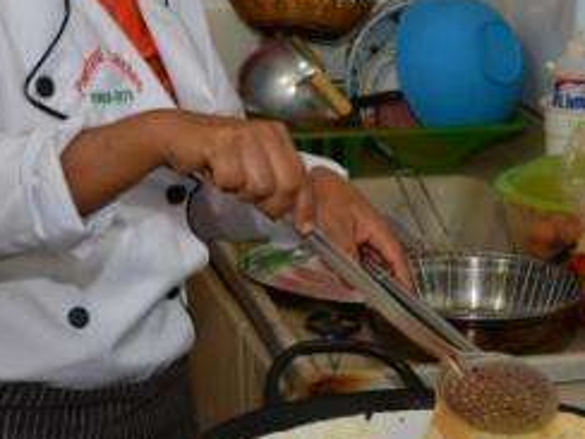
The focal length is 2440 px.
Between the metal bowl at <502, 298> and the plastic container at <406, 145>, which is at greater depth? The plastic container
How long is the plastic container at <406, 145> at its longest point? 1.2 ft
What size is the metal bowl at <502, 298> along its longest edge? 0.7 ft
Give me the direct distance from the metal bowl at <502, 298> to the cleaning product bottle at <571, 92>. 1.3 ft
